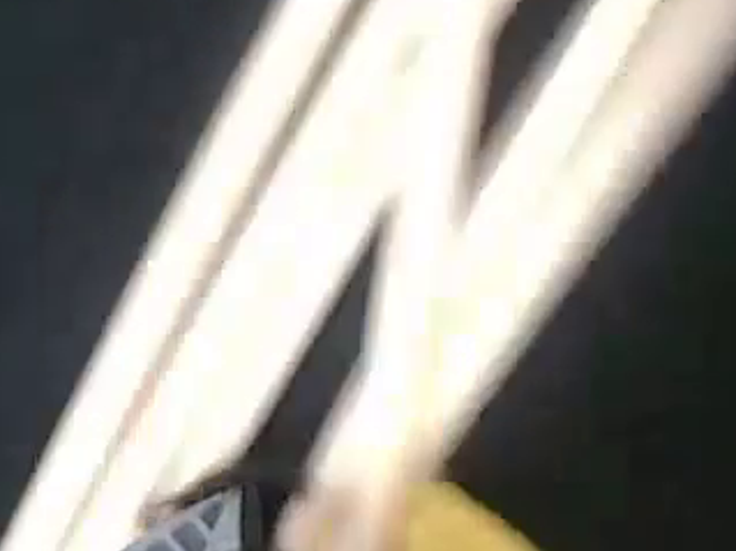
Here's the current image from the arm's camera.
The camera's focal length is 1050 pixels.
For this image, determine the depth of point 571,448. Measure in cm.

11.5

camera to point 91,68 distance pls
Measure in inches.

4.2

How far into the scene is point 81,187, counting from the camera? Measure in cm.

10.8

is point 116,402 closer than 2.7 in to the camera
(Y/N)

N

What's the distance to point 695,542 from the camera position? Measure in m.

0.117

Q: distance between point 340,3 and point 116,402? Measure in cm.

4.8

